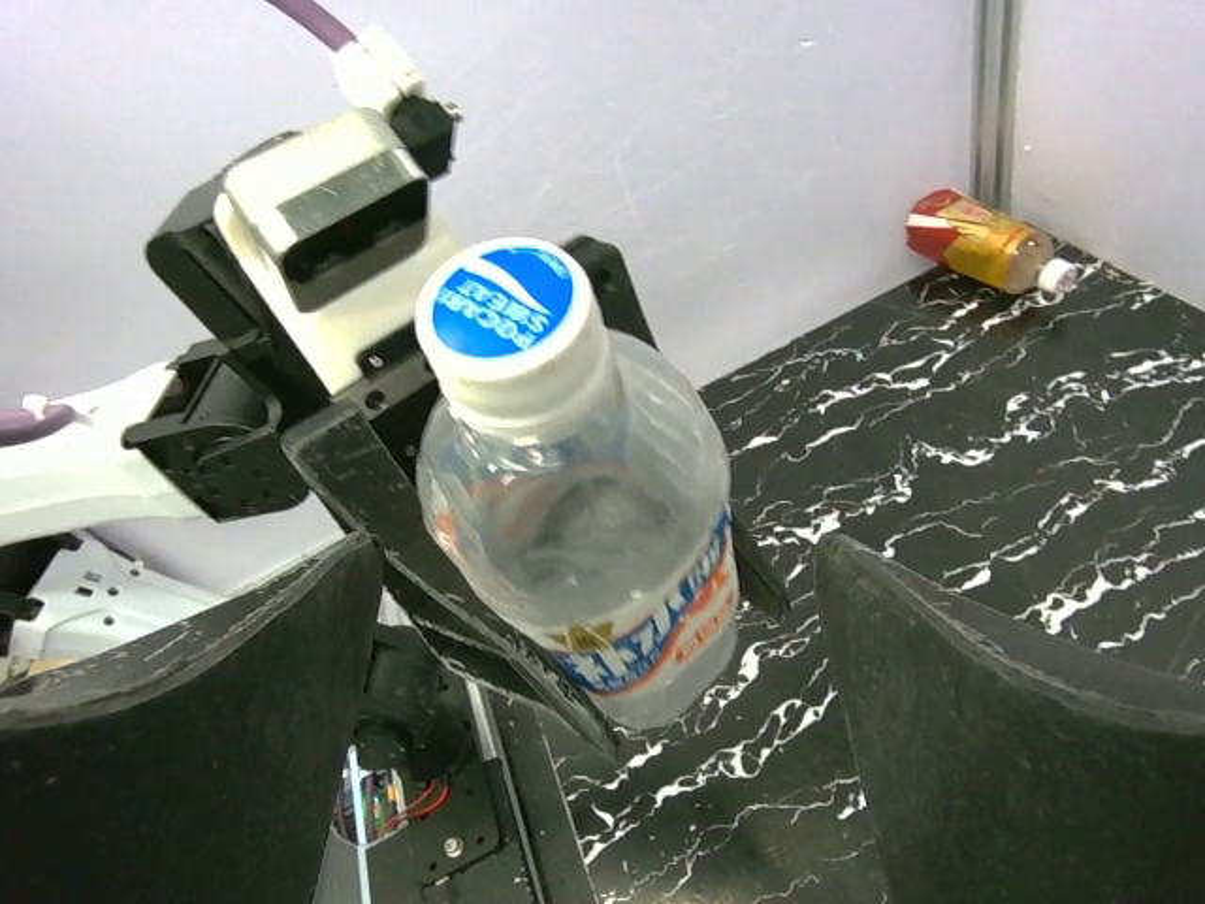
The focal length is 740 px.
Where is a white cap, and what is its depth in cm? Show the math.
Pixel: (513, 334)
Edges: (472, 247), (559, 427)
Span in pixels = sqrt((559 - 472)**2 + (427 - 247)**2) = 200 px
True span ~ 3.4 cm
Distance from the camera = focal length * true span / span in pixels = 740 * 3.4 / 200 = 12.6 cm
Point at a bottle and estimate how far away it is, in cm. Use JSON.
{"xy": [575, 456], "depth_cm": 13.8}
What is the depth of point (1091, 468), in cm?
60.4
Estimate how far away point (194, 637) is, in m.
0.092
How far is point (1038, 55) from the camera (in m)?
0.698
